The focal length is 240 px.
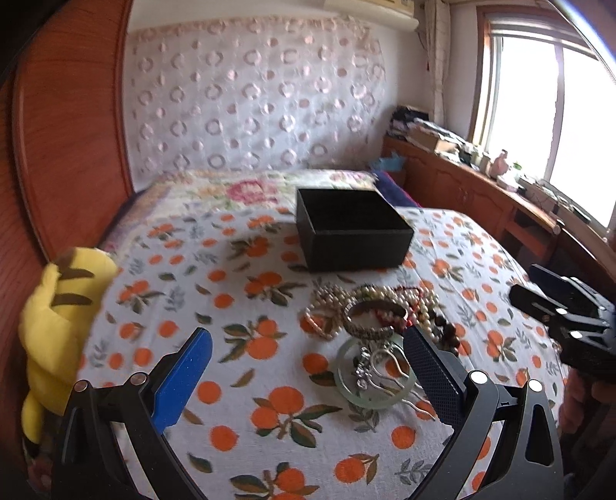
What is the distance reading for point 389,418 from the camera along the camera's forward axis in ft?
0.492

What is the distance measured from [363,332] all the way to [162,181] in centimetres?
139.4

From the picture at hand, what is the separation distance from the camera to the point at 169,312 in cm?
21.4

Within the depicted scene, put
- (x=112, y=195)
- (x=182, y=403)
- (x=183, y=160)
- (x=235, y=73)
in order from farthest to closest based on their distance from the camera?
(x=183, y=160) > (x=235, y=73) > (x=112, y=195) > (x=182, y=403)

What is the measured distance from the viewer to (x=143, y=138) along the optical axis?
152.3 cm

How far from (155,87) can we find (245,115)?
897mm

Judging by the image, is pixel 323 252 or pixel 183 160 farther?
pixel 183 160

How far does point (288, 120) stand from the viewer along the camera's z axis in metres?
1.816

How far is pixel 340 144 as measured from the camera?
2.027 meters

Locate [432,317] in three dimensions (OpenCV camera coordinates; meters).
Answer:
(0.134, 0.060, 0.225)

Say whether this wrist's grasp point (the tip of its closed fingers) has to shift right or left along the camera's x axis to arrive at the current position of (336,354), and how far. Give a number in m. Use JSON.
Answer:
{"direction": "right", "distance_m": 0.026}

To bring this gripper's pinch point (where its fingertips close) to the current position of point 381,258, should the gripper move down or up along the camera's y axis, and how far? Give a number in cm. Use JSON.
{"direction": "up", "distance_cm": 3.9}

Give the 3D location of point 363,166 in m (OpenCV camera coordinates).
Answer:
(0.555, -0.952, 2.193)

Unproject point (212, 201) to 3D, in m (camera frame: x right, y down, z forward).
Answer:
(-0.447, -0.282, 1.023)

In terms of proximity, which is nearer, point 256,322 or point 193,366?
point 193,366

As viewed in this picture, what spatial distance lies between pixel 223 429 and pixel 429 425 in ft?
0.534

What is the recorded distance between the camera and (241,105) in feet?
5.337

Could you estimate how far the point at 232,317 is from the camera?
0.724 ft

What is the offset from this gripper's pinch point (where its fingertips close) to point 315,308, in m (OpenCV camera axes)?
(0.009, 0.013, 0.108)

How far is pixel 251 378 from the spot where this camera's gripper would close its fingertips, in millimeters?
88

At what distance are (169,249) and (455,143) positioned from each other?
6.631ft

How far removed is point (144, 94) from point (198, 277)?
86.12 inches

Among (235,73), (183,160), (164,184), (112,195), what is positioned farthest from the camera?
(183,160)

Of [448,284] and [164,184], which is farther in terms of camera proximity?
[164,184]

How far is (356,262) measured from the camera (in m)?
0.278

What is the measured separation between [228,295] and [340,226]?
20.4 centimetres

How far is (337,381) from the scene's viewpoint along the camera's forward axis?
0.177 metres
